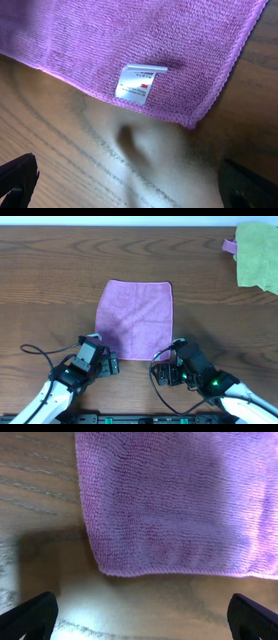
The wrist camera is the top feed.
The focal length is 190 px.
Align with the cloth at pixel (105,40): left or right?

left

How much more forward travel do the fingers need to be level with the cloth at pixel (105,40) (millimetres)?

59

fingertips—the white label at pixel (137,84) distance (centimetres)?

4.9

